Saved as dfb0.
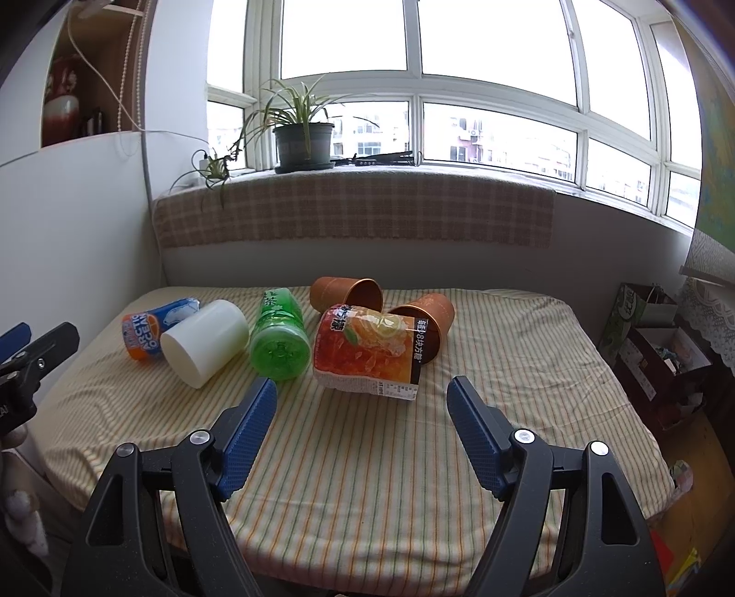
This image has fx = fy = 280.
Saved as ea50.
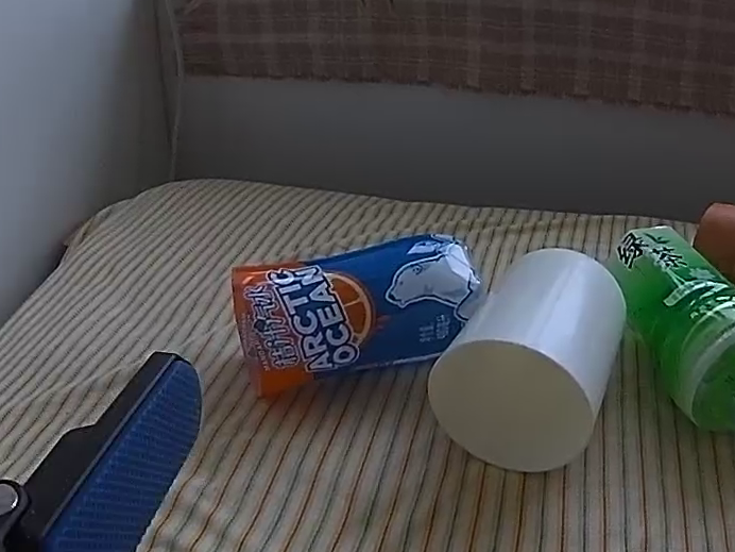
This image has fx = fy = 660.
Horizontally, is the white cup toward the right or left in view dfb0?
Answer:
left
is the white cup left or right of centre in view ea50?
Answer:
right
